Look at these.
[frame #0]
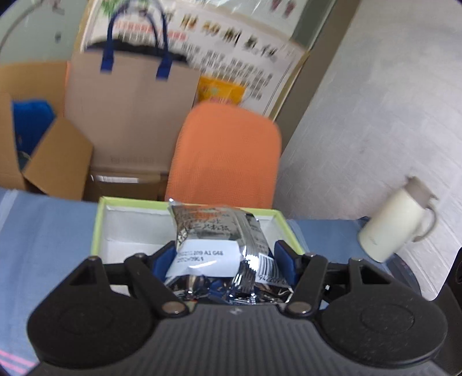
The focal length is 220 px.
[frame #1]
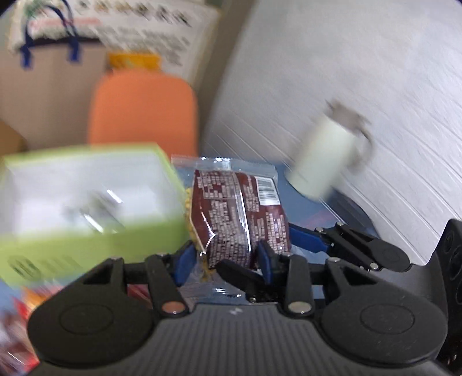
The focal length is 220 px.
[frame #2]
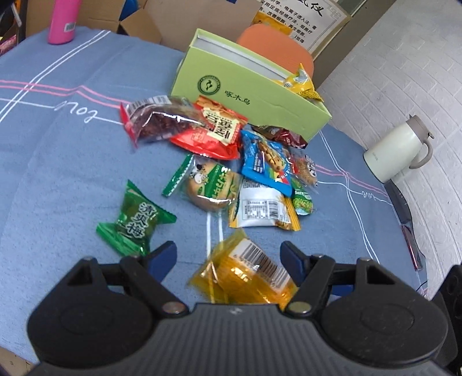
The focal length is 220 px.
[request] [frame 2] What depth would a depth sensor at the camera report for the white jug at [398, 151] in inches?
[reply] 21.9
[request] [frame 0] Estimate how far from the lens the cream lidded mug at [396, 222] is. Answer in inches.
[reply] 18.8
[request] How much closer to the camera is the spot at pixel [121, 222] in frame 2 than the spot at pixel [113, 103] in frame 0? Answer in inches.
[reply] 15.3
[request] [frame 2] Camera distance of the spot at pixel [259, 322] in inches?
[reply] 2.1
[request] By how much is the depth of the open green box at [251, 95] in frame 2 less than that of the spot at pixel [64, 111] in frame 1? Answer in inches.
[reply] 6.9
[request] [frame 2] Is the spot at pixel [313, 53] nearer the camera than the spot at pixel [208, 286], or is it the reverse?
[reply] spot at pixel [208, 286]
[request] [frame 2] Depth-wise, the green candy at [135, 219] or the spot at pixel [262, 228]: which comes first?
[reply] green candy at [135, 219]
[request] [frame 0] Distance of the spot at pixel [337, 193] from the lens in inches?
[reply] 32.7
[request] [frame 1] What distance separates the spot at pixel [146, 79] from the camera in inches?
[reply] 22.1
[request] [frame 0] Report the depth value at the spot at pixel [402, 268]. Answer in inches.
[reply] 19.7
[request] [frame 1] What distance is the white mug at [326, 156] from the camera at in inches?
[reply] 20.1
